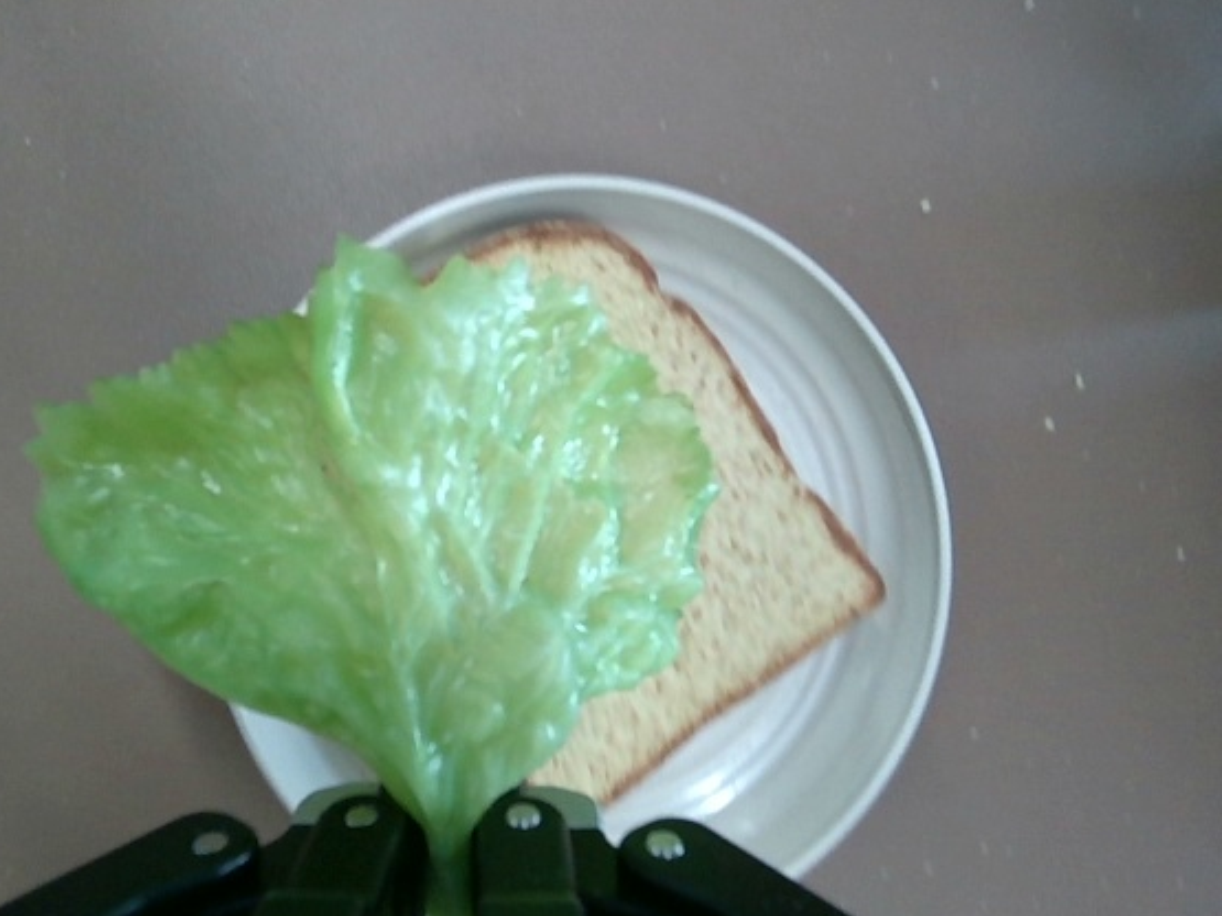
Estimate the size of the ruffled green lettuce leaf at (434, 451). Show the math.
Actual size ≈ 7.5 cm
Edge pixels: (212, 692), (582, 291)
Size in pixels = √((582 − 212)² + (692 − 291)²) = 546 px
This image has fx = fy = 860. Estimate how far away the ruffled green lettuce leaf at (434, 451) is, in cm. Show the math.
Depth = focal length × actual size / size in pixels = 860 × 7.5 / 546 = 11.8 cm
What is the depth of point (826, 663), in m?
0.240
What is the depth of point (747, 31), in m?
0.269
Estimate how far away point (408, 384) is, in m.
0.114
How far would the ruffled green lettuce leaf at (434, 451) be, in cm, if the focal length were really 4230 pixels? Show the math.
Depth = focal length × actual size / size in pixels = 4230 × 7.5 / 546 = 58.1 cm
